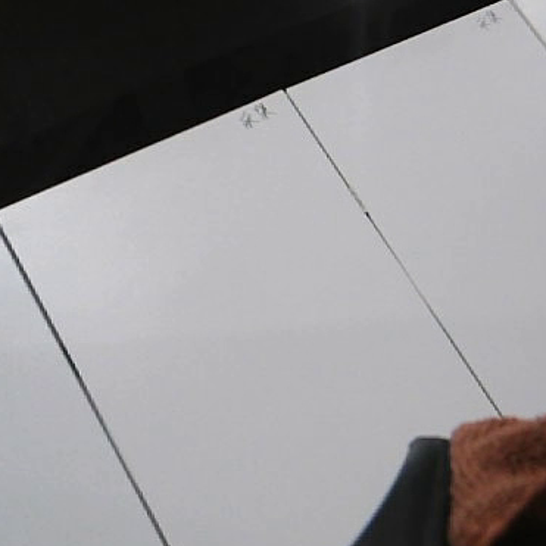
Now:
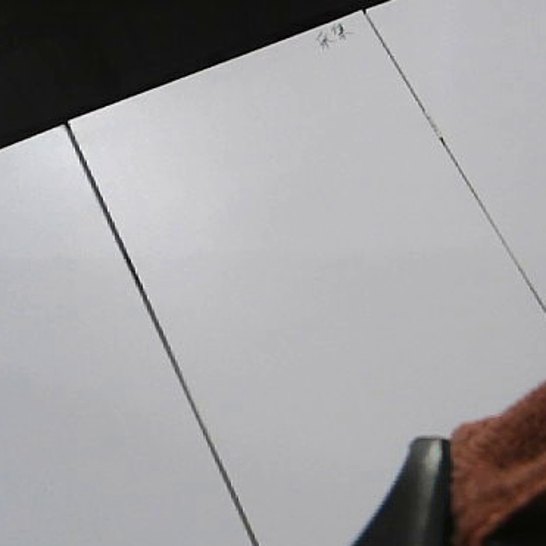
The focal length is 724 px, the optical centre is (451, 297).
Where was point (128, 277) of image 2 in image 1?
[63, 363]
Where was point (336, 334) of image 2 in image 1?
[273, 407]
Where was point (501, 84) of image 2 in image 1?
[419, 157]
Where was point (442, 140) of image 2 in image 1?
[367, 214]
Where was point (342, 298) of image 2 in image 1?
[277, 371]
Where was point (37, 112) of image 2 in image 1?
out of view
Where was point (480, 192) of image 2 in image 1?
[404, 260]
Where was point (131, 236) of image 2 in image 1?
[64, 323]
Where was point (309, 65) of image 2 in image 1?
[235, 145]
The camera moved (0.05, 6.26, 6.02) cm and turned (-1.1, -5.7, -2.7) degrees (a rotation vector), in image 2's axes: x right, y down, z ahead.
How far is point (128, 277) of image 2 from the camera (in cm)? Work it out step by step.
Match in image 1: (63, 363)
Lens distortion: small
With the camera's turn undone = (63, 363) rotated by (1.1, 5.7, 2.7) degrees = (150, 330)
Shift in y = 330 − 277 = 53 px
Pixels from centre = 330 − 297 = 33 px
Depth = (focal length × move down − pixels from centre × move ahead) ÷ shift = (724 × 6.26 − 33 × 6.02) ÷ 53 = (4532.24 − 198.66) ÷ 53 = 4333.58 ÷ 53 = 81.8 cm
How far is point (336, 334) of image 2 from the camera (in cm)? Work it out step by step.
Match in image 1: (273, 407)
Lens distortion: small
With the camera's turn undone = (273, 407) rotated by (1.1, 5.7, 2.7) degrees = (344, 384)
Shift in y = 384 − 334 = 50 px
Pixels from centre = 384 − 297 = 87 px
Depth = (focal length × move down − pixels from centre × move ahead) ÷ shift = (724 × 6.26 − 87 × 6.02) ÷ 50 = (4532.24 − 523.74) ÷ 50 = 4008.5 ÷ 50 = 80.2 cm
